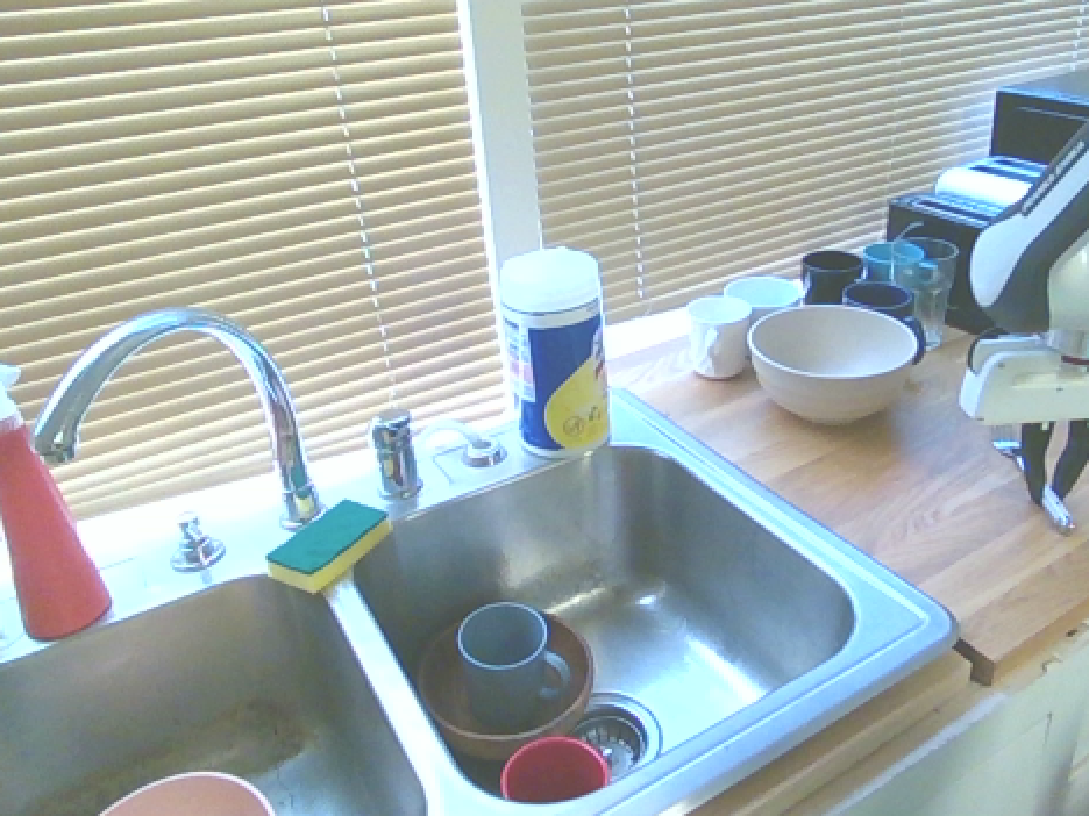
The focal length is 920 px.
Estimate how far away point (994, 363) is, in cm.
81.6
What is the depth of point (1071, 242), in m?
0.626
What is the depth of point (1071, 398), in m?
0.837
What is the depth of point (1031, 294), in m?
0.676
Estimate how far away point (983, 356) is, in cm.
82.5
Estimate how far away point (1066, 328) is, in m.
0.703
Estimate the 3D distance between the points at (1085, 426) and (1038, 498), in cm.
8.4
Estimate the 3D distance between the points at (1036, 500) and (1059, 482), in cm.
3.6
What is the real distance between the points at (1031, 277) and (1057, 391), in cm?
21.8
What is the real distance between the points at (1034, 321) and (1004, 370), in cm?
13.6
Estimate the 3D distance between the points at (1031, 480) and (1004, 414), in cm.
9.6
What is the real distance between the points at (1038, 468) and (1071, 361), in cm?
12.1
